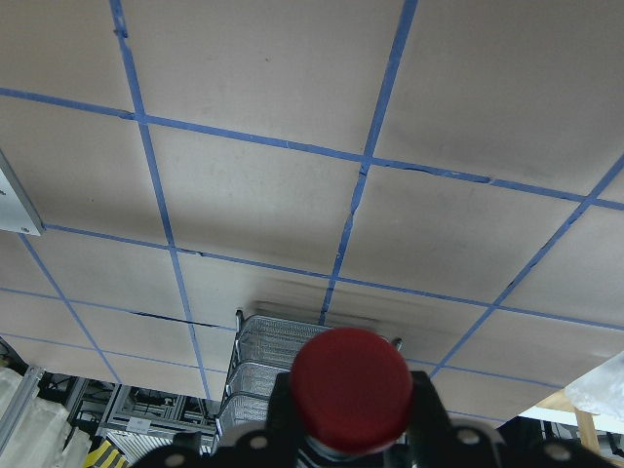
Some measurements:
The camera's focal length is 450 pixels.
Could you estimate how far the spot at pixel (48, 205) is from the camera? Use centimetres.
Looks like 62cm.
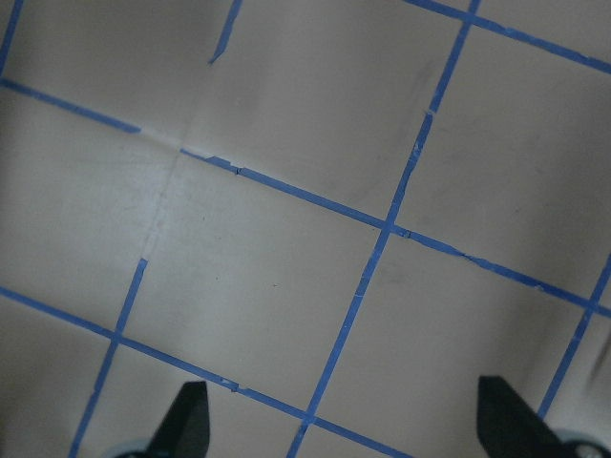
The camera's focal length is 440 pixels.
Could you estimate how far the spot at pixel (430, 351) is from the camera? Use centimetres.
Looks like 50cm.
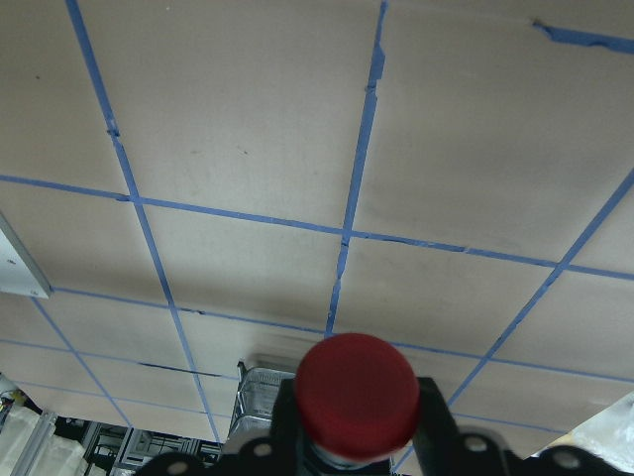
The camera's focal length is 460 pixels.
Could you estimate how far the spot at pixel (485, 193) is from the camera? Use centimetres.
Looks like 44cm.
